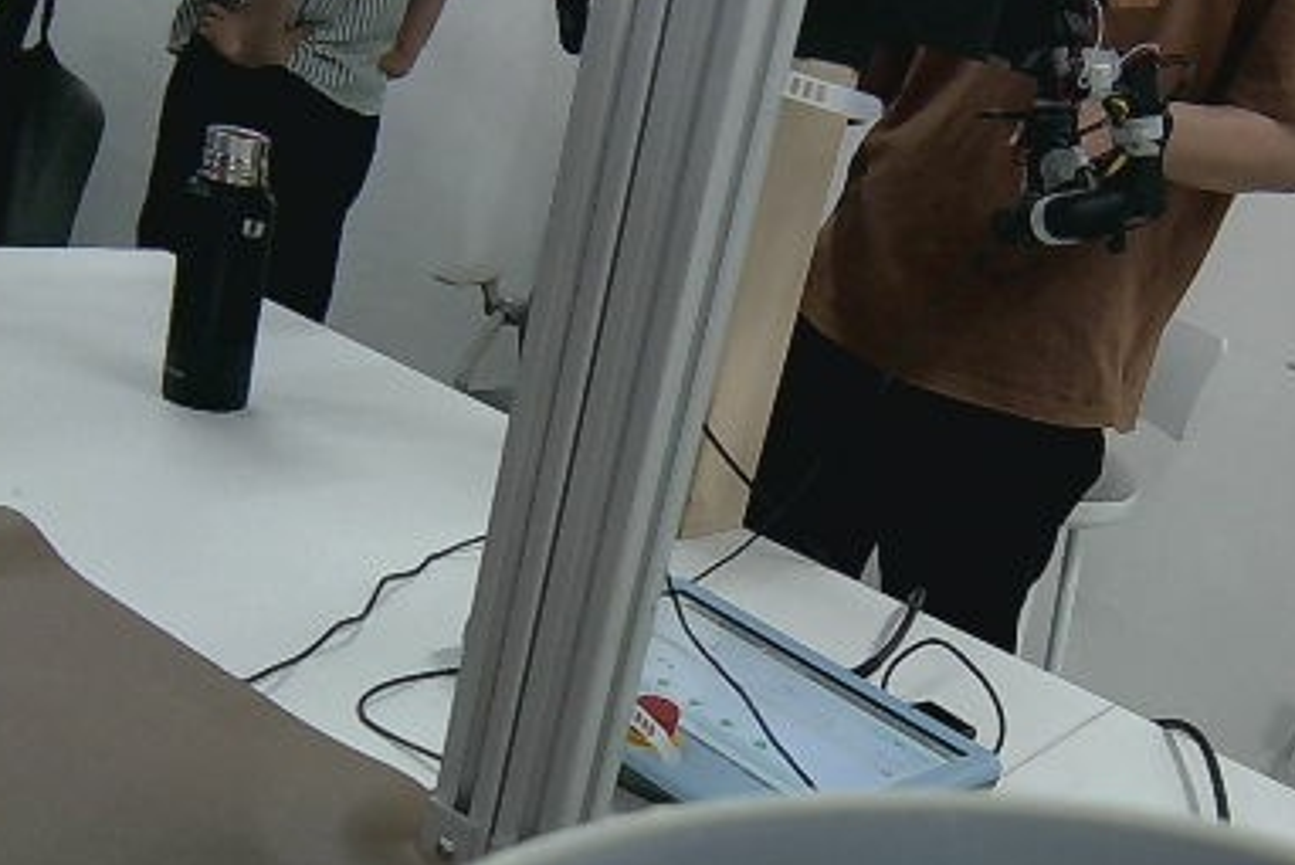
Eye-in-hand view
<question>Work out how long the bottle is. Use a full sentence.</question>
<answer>Based on the photo, the length of the bottle is estimated at 0.23 meters.</answer>
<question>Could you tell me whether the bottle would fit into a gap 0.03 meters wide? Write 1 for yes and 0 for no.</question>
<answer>0</answer>
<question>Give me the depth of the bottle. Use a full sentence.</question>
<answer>The estimated depth of the bottle from the camera is 1.25 meters.</answer>
